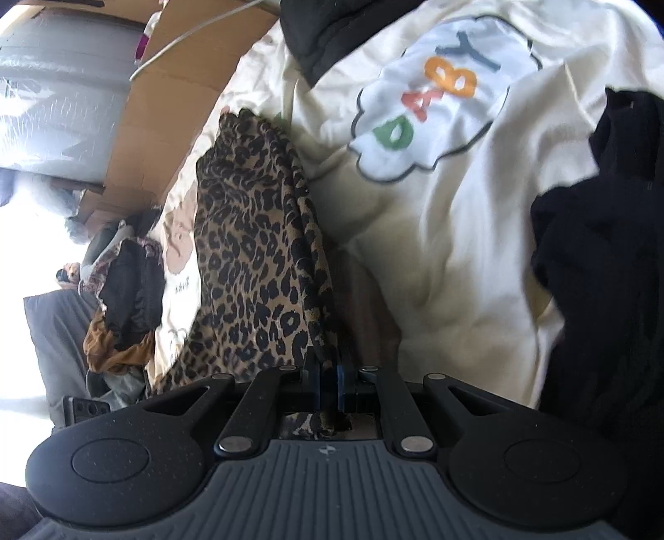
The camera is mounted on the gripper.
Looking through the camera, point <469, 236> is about 6.6 in away.
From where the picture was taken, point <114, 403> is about 27.9 in away.
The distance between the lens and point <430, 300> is 7.5 in.
